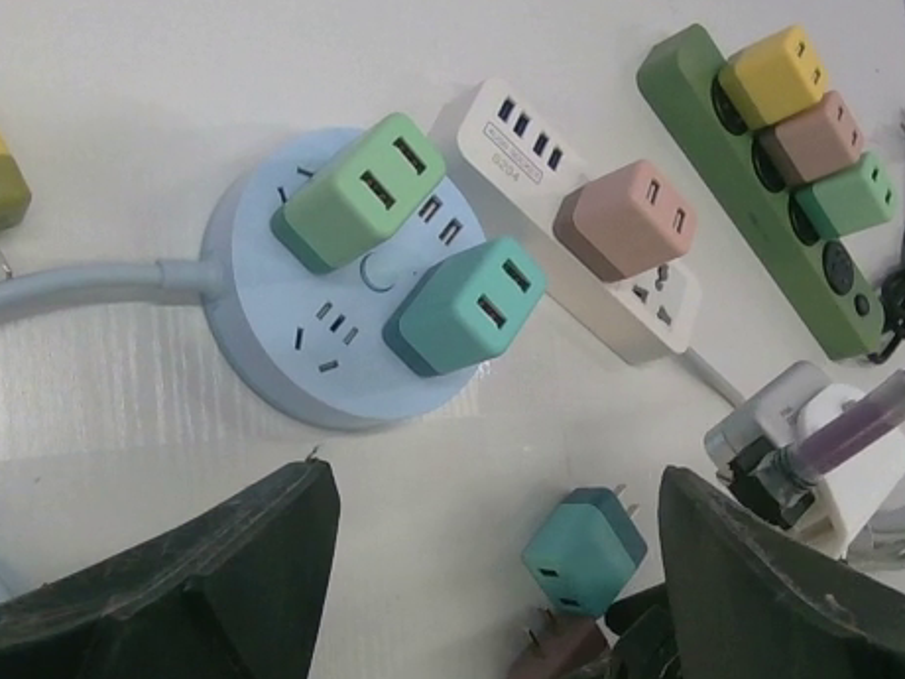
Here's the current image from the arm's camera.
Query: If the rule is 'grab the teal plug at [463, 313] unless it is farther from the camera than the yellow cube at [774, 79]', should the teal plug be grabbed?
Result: yes
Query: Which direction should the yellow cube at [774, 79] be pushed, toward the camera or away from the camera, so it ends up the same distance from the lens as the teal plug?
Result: toward the camera
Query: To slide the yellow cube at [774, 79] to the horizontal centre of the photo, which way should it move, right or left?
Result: left
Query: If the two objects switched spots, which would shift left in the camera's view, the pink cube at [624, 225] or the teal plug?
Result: the pink cube
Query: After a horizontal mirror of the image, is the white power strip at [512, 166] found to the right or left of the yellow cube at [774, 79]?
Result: right
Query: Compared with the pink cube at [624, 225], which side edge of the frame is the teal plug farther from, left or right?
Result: right
